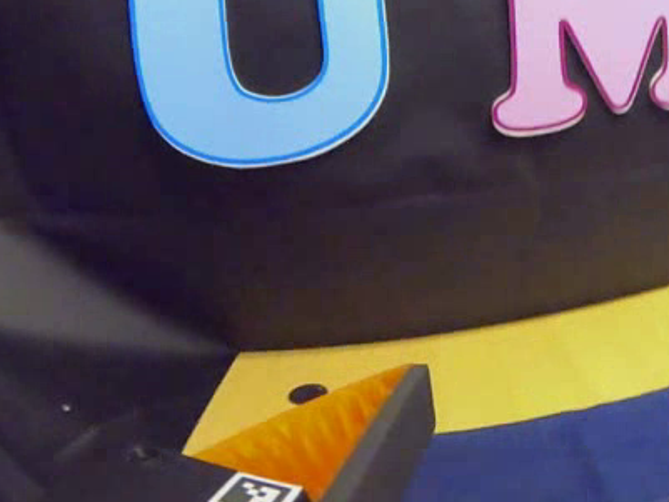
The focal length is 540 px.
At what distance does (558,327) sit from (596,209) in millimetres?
199

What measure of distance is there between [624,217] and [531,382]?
0.908ft

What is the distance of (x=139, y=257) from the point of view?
707 mm

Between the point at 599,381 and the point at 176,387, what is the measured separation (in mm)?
615

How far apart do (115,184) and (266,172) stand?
0.215 meters

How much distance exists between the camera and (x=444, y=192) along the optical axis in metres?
0.614

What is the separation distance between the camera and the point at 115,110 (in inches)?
23.71

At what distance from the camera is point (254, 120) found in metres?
0.575

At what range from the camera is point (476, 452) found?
0.506 meters

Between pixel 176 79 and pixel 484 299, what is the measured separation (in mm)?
484

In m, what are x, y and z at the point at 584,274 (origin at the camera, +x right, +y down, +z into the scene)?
(0.326, 0.044, 0.657)

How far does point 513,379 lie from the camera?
0.610 meters

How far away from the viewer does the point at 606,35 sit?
51.2cm

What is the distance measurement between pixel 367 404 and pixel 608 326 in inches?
24.53

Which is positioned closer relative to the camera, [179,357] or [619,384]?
[619,384]

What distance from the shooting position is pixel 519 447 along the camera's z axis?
1.616 ft

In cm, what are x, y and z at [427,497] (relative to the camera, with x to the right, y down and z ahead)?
(5.9, 27.0, 46.2)

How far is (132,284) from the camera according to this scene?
735 mm

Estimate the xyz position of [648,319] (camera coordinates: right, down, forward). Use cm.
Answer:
(41.0, 12.5, 63.6)
